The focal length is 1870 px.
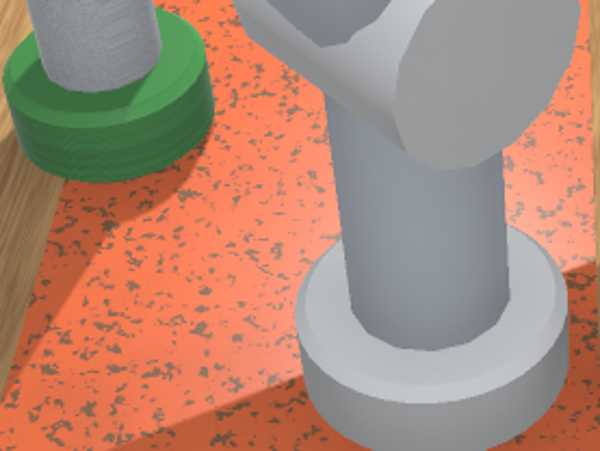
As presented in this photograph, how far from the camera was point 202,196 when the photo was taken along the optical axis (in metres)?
0.724

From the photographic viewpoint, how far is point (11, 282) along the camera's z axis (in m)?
0.702

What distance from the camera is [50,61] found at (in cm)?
72.2

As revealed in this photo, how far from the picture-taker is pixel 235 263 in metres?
0.694

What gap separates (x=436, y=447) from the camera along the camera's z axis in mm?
604

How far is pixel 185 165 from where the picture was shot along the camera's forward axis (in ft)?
2.424

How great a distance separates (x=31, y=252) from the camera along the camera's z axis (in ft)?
2.341

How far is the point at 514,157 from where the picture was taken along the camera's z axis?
0.721m

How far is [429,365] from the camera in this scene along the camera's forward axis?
59.6 centimetres
